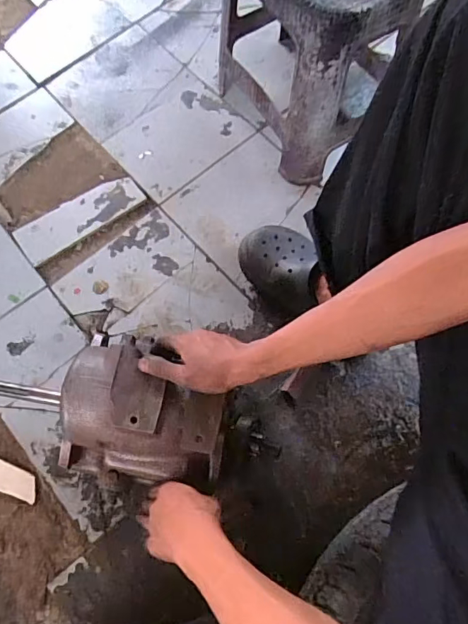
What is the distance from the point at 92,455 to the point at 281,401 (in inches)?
12.03

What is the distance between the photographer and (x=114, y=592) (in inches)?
24.90

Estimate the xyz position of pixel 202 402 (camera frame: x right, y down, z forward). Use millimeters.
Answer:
(-39, 111, 556)

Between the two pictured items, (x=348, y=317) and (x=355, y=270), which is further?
(x=355, y=270)

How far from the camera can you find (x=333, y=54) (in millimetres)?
706

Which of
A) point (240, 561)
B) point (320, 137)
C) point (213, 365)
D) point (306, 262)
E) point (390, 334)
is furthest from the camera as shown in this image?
point (320, 137)

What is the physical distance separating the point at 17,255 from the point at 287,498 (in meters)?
0.631

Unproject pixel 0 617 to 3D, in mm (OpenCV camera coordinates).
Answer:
(-341, 448, 637)

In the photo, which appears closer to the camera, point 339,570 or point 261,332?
point 339,570

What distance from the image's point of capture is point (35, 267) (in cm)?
85.4

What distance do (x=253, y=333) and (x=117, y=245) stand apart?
29.9 cm

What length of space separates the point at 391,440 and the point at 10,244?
743mm

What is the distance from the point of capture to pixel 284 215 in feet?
2.899

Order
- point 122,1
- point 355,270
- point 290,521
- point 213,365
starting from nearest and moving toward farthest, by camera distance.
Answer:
point 213,365, point 355,270, point 290,521, point 122,1

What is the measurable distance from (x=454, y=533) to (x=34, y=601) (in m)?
0.585

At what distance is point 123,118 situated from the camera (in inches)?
38.27

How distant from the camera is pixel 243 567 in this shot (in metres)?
0.377

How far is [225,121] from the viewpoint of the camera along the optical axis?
962mm

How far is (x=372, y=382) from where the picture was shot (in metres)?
0.772

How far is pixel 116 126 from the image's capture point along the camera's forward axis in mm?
966

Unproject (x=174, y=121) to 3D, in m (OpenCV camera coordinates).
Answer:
(-0.122, -0.370, 0.967)

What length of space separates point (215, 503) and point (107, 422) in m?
0.155

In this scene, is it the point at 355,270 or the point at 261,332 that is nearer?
the point at 355,270
